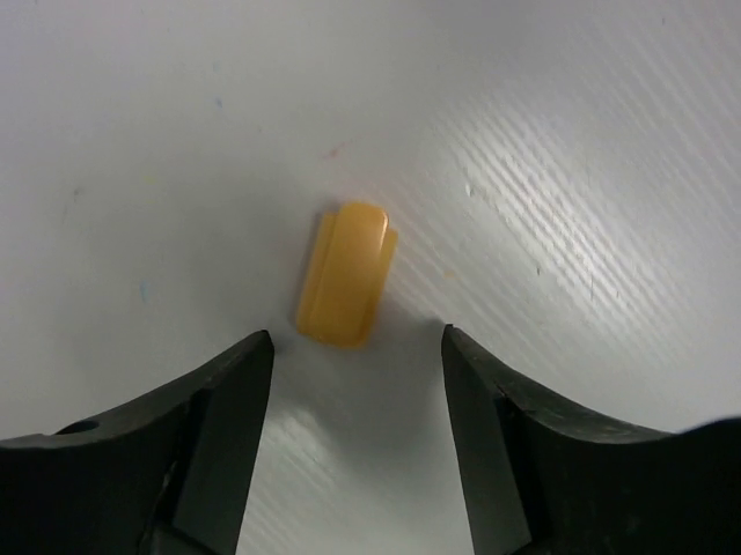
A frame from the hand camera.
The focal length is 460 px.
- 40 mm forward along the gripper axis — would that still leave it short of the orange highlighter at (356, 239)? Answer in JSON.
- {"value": false}
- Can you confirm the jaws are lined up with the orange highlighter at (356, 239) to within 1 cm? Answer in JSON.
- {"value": false}
